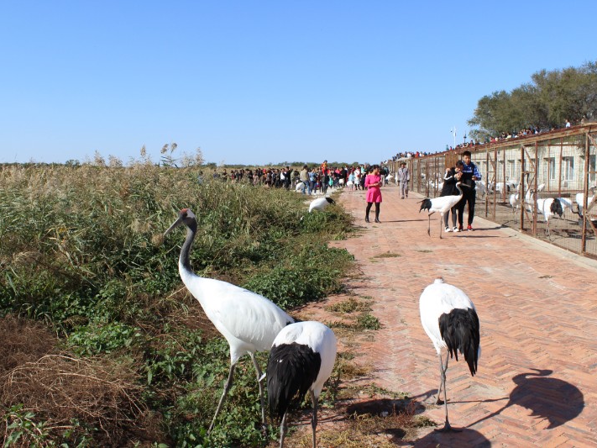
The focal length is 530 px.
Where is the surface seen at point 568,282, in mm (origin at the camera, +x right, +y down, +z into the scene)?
(4185, 910, 8302)

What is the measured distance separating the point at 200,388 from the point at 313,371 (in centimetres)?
155

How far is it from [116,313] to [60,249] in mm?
1467

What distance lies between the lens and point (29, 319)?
19.3 feet

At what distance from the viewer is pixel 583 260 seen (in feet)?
31.6

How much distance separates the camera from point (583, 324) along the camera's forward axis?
639cm

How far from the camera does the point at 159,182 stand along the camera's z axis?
10477 mm

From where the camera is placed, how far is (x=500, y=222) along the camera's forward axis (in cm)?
1572

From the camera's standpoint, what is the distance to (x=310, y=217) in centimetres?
1508

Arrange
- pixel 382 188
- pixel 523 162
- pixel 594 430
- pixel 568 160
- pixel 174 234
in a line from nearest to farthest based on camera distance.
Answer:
pixel 594 430 < pixel 174 234 < pixel 523 162 < pixel 568 160 < pixel 382 188

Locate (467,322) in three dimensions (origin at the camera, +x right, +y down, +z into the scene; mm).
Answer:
(1354, 789, 4297)

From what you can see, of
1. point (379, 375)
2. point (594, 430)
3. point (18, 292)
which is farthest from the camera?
point (18, 292)

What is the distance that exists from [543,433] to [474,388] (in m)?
0.84

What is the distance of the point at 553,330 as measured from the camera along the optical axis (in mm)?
6233

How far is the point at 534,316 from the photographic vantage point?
6761mm

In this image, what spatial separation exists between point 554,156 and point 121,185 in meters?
21.1

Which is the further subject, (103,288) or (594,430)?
(103,288)

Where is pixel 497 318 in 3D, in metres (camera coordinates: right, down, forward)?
(2.49, 1.19, 6.70)

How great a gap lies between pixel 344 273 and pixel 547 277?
129 inches

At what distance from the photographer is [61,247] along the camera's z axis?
7.07m

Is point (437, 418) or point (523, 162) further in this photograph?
point (523, 162)

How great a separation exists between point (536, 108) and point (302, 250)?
140 feet

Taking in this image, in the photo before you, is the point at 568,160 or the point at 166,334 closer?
the point at 166,334
